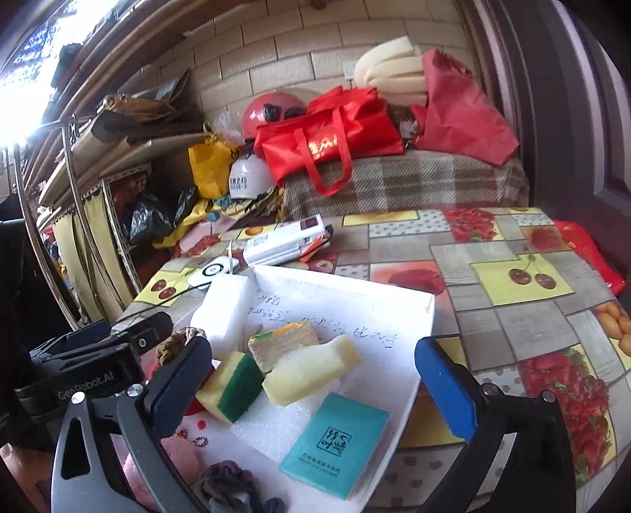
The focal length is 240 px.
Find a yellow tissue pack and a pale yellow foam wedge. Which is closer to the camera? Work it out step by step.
Yellow tissue pack: at (284, 343), depth ~ 17.2 cm
Pale yellow foam wedge: at (312, 369), depth ~ 13.6 cm
Depths: 13.6 < 17.2
Closer to the camera: pale yellow foam wedge
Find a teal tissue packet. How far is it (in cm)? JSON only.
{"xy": [335, 444], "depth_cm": 12.3}
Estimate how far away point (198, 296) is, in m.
0.367
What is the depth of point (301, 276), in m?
0.299
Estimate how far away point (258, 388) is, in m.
0.183
